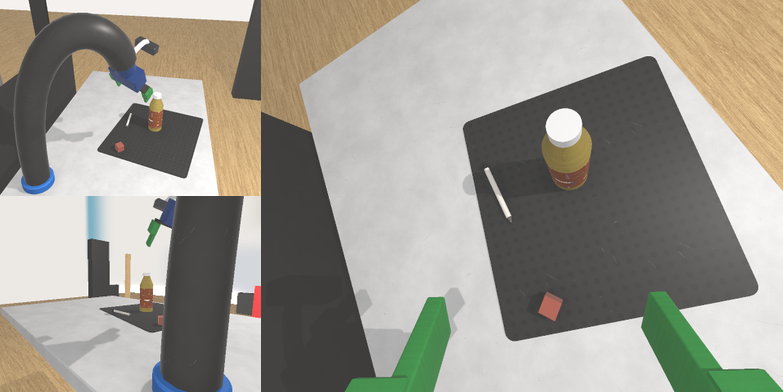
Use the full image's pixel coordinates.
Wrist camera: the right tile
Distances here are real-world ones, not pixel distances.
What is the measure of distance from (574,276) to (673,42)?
1099mm

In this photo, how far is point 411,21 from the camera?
46.8cm

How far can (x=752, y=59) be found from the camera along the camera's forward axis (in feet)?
2.890

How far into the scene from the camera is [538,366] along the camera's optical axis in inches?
12.19

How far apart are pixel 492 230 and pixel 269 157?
1.702 ft

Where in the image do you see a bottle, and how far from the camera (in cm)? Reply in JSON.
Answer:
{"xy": [567, 148], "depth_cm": 21.7}

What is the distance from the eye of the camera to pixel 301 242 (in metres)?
0.474

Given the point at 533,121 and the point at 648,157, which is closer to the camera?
the point at 648,157

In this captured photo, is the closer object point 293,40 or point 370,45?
point 370,45

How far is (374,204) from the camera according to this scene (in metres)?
0.410

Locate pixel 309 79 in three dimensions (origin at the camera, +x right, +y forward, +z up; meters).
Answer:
(-0.446, 0.504, 0.244)

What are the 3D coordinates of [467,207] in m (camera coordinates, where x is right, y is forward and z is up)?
(-0.084, 0.371, -0.018)

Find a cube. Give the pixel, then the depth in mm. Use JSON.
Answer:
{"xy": [550, 306], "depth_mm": 296}

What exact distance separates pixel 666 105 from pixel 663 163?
8.2cm

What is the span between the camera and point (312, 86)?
1.631 feet

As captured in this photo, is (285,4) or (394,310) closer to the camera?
(394,310)

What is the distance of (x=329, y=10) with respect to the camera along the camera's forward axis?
4.807 feet

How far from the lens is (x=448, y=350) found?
338 mm

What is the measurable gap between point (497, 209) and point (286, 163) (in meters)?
0.517

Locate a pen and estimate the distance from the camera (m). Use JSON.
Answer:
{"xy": [497, 192], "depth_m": 0.354}
